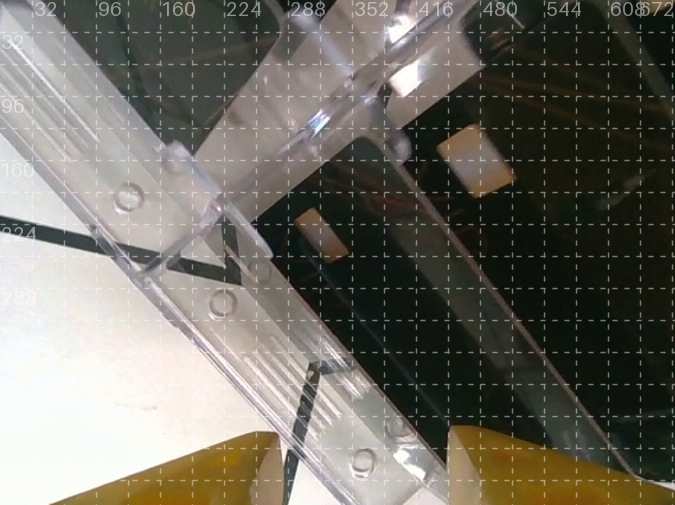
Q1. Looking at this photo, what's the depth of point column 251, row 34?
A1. 8.1 centimetres

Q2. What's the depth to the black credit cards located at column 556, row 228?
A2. 8.2 centimetres

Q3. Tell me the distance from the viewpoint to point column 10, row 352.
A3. 13.8 centimetres

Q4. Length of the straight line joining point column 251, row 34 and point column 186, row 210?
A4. 7.0 centimetres

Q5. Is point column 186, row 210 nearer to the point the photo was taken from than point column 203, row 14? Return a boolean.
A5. False

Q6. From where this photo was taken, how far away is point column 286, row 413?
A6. 15.1 centimetres

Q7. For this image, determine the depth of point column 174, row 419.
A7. 14.6 centimetres

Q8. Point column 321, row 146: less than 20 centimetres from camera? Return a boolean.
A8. True

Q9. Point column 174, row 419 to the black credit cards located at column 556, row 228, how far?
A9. 11.3 centimetres

